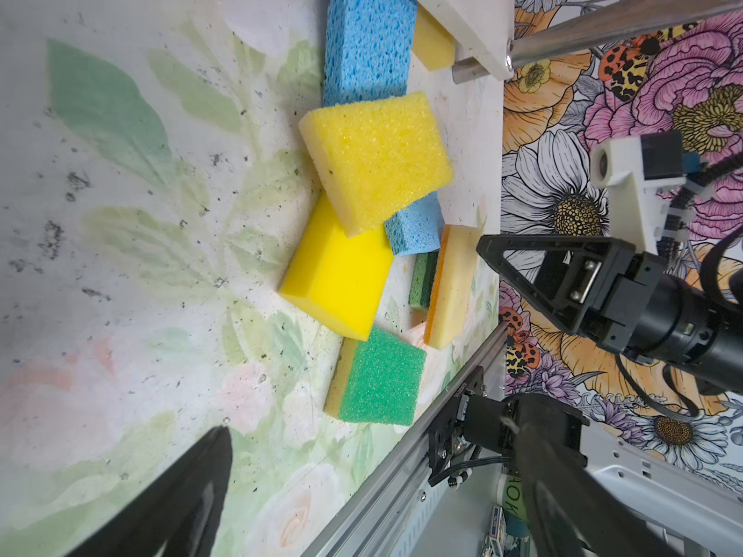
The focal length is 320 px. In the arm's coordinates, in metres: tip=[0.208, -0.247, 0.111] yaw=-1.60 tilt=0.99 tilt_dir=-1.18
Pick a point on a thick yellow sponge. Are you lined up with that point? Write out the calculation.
Thick yellow sponge: at (373, 142)
Going straight down, the gripper lands at: (203, 359)
Gap right in the image: about 0.091 m
Gap up in the image: about 0.110 m
Image right, in the arm's axes = (cos(yaw), sin(yaw)) = (cos(-1.60), sin(-1.60)) = (-0.029, -1.000)
Image up, in the arm's axes = (-sin(yaw), cos(yaw)) = (1.000, -0.029)
Move = gap right * image right + gap up * image up = 0.091 * (-0.029, -1.000) + 0.110 * (1.000, -0.029) = (0.107, -0.094) m
Target = tip + move = (0.208, -0.247) + (0.107, -0.094) = (0.315, -0.341) m
Distance to move = sqrt(0.107^2 + (-0.094)^2) = 0.142 m
Lined up (within 0.02 m)? 0.142 >= 0.02, so no
